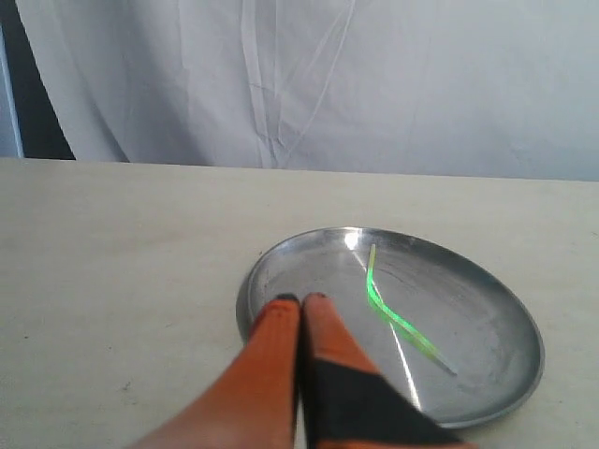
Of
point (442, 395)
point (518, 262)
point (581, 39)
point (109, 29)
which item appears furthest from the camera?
point (581, 39)

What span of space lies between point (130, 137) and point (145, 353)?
55.1 cm

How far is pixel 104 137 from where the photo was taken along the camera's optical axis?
828 mm

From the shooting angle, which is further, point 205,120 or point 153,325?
point 205,120

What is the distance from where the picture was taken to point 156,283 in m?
0.445

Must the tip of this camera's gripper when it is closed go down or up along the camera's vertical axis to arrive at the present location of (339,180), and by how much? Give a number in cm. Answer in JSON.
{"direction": "up", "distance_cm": 7.0}

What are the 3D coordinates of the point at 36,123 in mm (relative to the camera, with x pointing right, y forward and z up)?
(-497, 885, 153)

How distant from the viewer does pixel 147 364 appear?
35.8cm

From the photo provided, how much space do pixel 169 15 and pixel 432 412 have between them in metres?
0.670

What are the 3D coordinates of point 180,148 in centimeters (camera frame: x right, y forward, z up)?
(-21.6, 84.8, 10.2)

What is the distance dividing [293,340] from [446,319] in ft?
1.298

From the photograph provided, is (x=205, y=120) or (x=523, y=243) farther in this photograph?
(x=205, y=120)

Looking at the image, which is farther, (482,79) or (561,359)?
(482,79)

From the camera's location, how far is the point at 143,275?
17.88 inches

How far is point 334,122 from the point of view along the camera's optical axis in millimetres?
878

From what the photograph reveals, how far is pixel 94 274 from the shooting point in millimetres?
447

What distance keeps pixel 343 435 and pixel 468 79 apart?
3.007 feet

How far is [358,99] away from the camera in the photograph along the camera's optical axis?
0.865 m

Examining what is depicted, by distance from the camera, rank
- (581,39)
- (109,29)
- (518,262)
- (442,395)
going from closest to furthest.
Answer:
1. (442,395)
2. (518,262)
3. (109,29)
4. (581,39)

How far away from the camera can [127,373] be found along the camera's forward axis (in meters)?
0.348

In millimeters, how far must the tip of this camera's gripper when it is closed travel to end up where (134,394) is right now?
266

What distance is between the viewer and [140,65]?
2.521 ft

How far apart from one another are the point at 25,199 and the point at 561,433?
0.589m

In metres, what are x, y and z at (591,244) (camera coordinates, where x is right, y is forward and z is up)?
(0.400, 0.633, -0.056)

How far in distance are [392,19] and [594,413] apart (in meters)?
0.659

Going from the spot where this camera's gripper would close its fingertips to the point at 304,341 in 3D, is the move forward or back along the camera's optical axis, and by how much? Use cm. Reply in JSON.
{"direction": "back", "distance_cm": 2.3}

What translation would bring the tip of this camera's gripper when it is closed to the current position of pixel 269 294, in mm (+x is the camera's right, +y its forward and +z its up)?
(-29, 327, -56)
